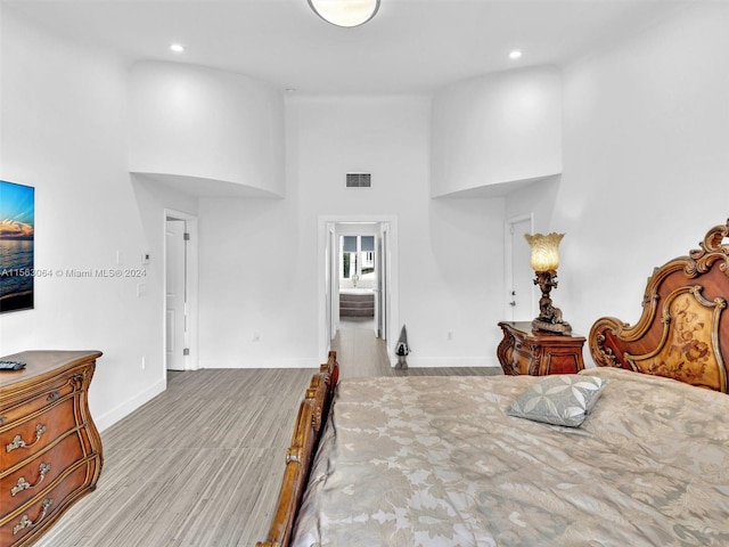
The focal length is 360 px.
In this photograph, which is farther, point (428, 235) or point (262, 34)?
point (428, 235)

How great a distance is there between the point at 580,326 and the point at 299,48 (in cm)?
362

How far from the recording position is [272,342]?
4.82 m

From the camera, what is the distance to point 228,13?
8.87ft

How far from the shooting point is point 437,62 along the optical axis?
11.6 ft

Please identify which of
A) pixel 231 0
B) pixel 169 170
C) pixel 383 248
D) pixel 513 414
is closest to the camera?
pixel 513 414

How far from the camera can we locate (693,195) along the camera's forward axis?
2.22 metres

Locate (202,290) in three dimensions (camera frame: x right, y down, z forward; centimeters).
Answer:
(-217, 22, 479)

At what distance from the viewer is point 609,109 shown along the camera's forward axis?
2943 millimetres

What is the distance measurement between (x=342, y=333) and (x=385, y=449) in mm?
6024

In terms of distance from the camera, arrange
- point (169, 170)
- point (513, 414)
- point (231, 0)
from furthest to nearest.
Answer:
point (169, 170) → point (231, 0) → point (513, 414)

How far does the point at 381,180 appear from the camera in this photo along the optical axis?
4.78 meters

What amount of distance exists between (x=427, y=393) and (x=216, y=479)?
4.95 feet

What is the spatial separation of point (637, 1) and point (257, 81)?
341cm

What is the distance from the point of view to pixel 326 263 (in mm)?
4895

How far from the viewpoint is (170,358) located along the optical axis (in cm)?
475

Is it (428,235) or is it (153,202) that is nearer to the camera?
(153,202)

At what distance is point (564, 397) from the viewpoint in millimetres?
1742

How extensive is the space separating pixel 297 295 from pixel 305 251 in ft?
1.99

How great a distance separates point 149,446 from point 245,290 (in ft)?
7.57

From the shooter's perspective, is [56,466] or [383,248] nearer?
[56,466]

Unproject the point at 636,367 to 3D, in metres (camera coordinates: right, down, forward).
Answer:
(1.65, 0.57, 2.18)

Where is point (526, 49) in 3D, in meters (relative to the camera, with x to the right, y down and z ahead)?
(1.48, -2.05, 3.27)
